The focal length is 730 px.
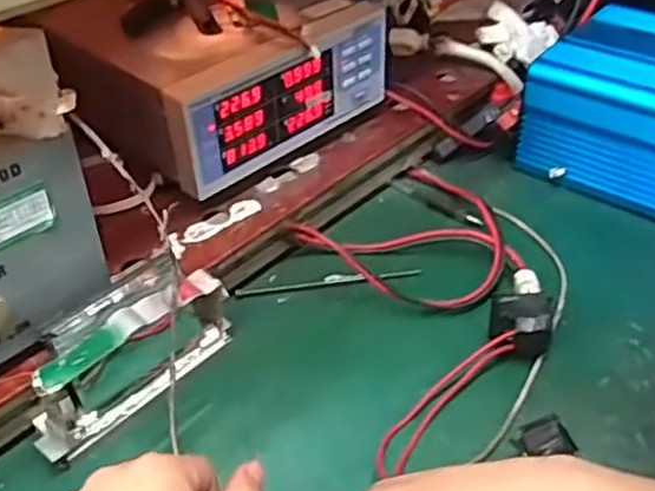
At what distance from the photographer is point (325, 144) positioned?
2.120 feet

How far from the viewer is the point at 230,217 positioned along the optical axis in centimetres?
57.3

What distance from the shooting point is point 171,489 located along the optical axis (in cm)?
33.7

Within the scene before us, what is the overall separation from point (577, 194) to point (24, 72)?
1.591 ft

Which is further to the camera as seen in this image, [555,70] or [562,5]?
[562,5]

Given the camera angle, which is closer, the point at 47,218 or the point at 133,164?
the point at 47,218

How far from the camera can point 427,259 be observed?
589mm

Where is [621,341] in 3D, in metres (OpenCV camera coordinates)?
(0.217, 0.071, 0.543)

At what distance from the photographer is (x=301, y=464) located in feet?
1.55

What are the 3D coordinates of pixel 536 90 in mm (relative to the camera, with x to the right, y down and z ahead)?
(185, -137, 651)

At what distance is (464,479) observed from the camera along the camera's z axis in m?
0.37

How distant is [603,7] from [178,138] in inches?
17.49

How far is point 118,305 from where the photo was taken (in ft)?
1.54

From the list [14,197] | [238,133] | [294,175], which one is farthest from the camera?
[294,175]

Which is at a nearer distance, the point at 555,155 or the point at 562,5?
the point at 555,155

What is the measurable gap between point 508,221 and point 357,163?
0.14m

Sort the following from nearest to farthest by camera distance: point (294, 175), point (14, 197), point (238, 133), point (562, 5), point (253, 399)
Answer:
point (14, 197), point (253, 399), point (238, 133), point (294, 175), point (562, 5)

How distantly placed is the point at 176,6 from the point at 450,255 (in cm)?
30.4

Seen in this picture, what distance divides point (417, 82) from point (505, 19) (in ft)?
0.40

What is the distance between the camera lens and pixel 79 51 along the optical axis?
554 mm

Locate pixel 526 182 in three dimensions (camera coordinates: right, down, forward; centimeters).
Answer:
(18.8, -6.0, 69.5)

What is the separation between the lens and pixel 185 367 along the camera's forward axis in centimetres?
51.5

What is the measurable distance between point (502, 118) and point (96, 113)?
1.181ft
